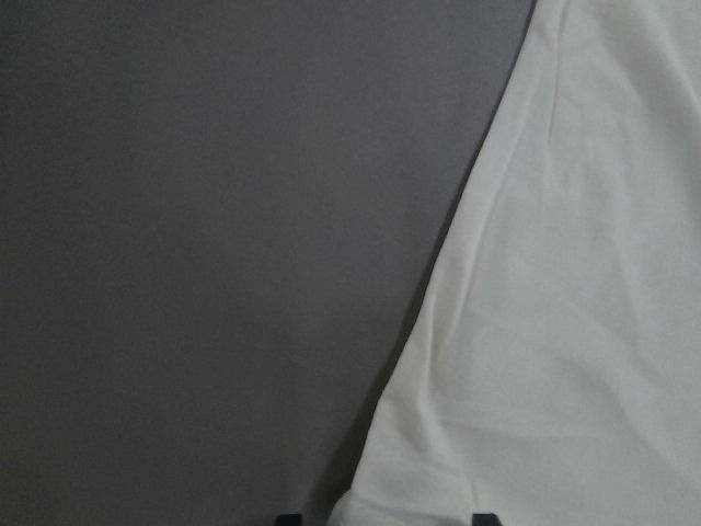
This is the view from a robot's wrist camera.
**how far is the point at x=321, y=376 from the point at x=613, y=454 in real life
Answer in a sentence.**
The point at x=321, y=376 lies at a distance from the point at x=613, y=454 of about 10.2cm.

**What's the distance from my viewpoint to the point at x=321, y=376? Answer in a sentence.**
By my estimate, the point at x=321, y=376 is 15.8cm from the camera.

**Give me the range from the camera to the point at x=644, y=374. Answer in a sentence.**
Seen from the camera, the point at x=644, y=374 lies at a depth of 17.4cm.

